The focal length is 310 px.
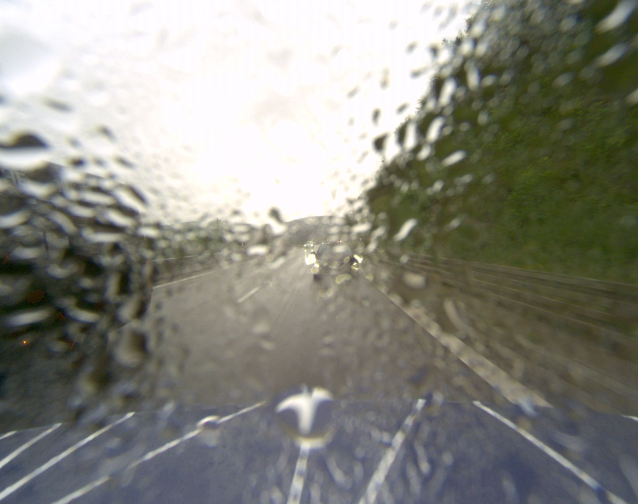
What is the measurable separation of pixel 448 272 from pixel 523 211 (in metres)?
4.81

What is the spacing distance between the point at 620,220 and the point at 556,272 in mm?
1734

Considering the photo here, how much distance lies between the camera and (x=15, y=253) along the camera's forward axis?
3.10m

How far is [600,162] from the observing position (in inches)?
355

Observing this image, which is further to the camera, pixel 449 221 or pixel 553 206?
pixel 449 221

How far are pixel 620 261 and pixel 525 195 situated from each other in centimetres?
429

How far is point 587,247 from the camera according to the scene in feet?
23.8

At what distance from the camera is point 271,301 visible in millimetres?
8725

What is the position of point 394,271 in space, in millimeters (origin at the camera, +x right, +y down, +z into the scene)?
(3096, 815, 12876)

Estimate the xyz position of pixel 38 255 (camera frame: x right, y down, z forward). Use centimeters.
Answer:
(-302, 3, 333)

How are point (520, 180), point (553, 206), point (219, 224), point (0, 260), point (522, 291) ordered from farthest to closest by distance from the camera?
1. point (219, 224)
2. point (520, 180)
3. point (553, 206)
4. point (522, 291)
5. point (0, 260)

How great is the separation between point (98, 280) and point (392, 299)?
6.65 m

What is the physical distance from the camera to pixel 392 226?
25.1 metres

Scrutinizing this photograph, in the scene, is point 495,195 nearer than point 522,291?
No

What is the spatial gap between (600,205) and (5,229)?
1203 centimetres

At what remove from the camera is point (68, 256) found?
3714 mm

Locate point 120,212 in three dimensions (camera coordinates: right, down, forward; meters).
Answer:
(-3.12, -0.62, 4.84)

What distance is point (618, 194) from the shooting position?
8017 millimetres

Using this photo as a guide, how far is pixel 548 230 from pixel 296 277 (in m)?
9.31

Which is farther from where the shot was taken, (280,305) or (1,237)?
(280,305)

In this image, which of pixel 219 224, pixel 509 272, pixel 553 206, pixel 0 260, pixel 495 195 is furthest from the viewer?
pixel 219 224

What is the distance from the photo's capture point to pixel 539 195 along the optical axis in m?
9.55

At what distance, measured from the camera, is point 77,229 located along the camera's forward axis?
3935 mm
